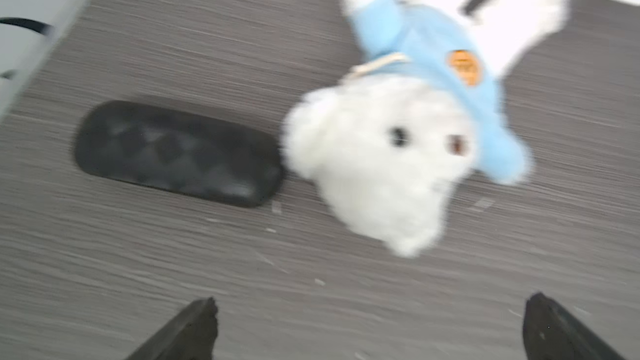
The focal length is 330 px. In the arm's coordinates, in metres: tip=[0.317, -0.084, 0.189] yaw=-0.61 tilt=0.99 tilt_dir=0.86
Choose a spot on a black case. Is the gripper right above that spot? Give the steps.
Black case: at (178, 155)
Where the gripper would land: (329, 324)
Gap right in the image: about -0.124 m
Gap up in the image: about 0.105 m
Image right, in the arm's axes = (cos(yaw), sin(yaw)) = (cos(-0.61), sin(-0.61)) = (0.820, -0.573)
Image up, in the arm's axes = (-sin(yaw), cos(yaw)) = (0.573, 0.820)
Move = gap right * image right + gap up * image up = -0.124 * (0.820, -0.573) + 0.105 * (0.573, 0.820) = (-0.042, 0.157) m
New position = tip + move = (0.317, -0.084) + (-0.042, 0.157) = (0.275, 0.073) m
Length of the move = sqrt((-0.042)^2 + 0.157^2) = 0.163 m
Lined up (within 0.02 m)? 0.163 >= 0.02, so no
